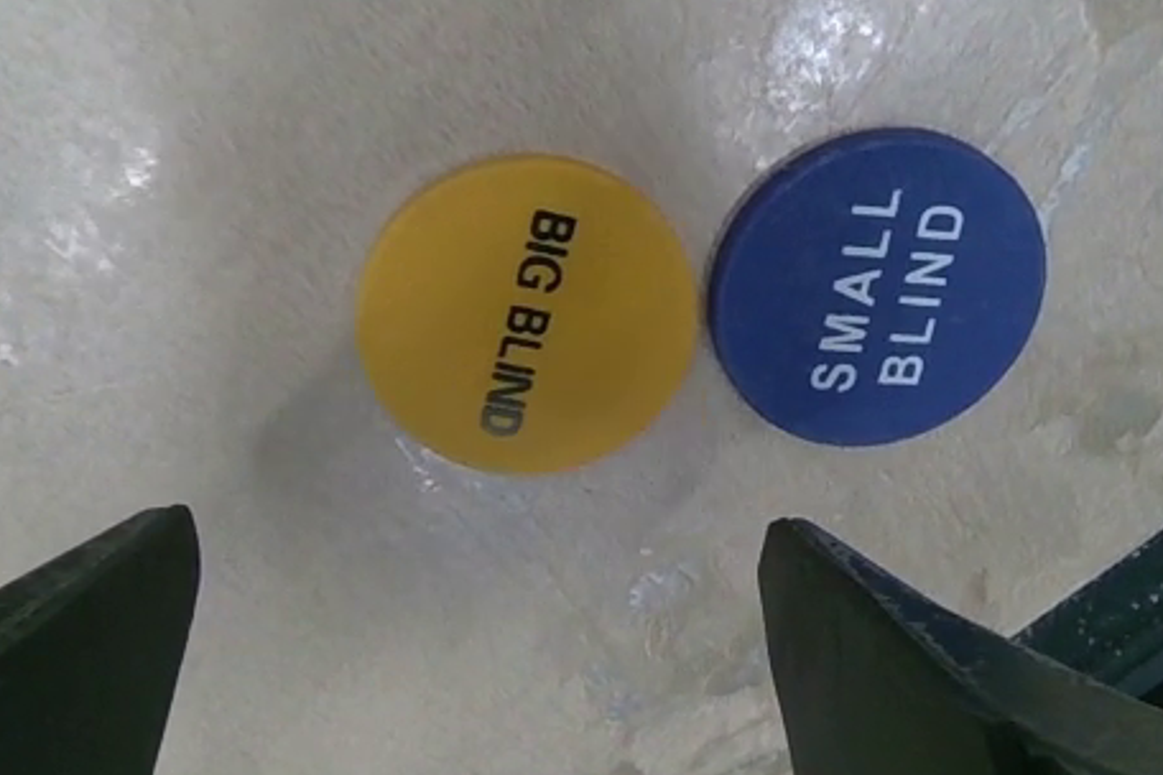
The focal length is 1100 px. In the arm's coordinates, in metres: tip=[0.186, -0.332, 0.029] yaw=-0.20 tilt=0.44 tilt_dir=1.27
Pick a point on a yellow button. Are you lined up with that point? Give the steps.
Yellow button: pixel (529, 314)
Going straight down, the gripper lands at: (475, 473)
Offset right in the picture ≈ 0.008 m
Offset up in the picture ≈ 0.025 m
Picture right, in the arm's axes = (cos(yaw), sin(yaw)) = (cos(-0.20), sin(-0.20)) = (0.980, -0.199)
Picture up, in the arm's axes = (-sin(yaw), cos(yaw)) = (0.199, 0.980)
Move = offset right * picture right + offset up * picture up = 0.008 * (0.980, -0.199) + 0.025 * (0.199, 0.980) = (0.013, 0.023) m
Target = tip + move = (0.186, -0.332) + (0.013, 0.023) = (0.199, -0.309) m
Length of the move = sqrt(0.013^2 + 0.023^2) = 0.026 m
Lined up (within 0.02 m)? 0.026 >= 0.02, so no
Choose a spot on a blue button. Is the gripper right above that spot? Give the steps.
Blue button: pixel (878, 286)
Going straight down, the gripper lands at: (475, 473)
Offset right in the picture ≈ 0.057 m
Offset up in the picture ≈ 0.029 m
Picture right, in the arm's axes = (cos(yaw), sin(yaw)) = (cos(-0.20), sin(-0.20)) = (0.980, -0.199)
Picture up, in the arm's axes = (-sin(yaw), cos(yaw)) = (0.199, 0.980)
Move = offset right * picture right + offset up * picture up = 0.057 * (0.980, -0.199) + 0.029 * (0.199, 0.980) = (0.062, 0.017) m
Target = tip + move = (0.186, -0.332) + (0.062, 0.017) = (0.248, -0.315) m
Length of the move = sqrt(0.062^2 + 0.017^2) = 0.064 m
Lined up (within 0.02 m)? 0.064 >= 0.02, so no
